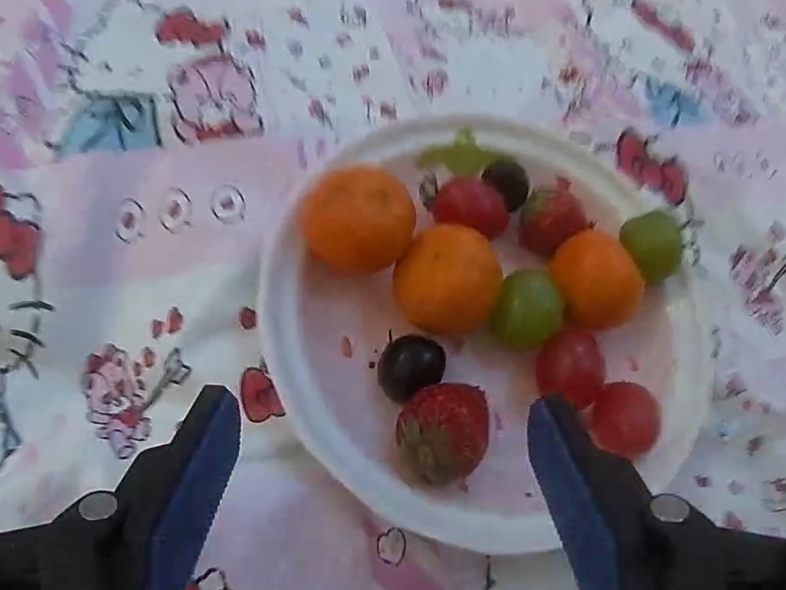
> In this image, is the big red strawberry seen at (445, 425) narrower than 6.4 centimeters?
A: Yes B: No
A
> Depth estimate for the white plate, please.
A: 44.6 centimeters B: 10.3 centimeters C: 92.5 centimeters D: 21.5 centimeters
D
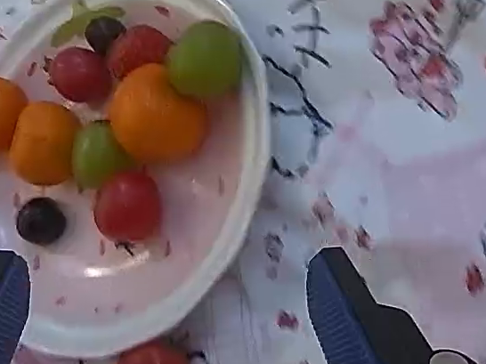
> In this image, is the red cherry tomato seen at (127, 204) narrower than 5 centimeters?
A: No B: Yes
B
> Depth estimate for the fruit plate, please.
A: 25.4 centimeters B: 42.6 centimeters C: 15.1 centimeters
A
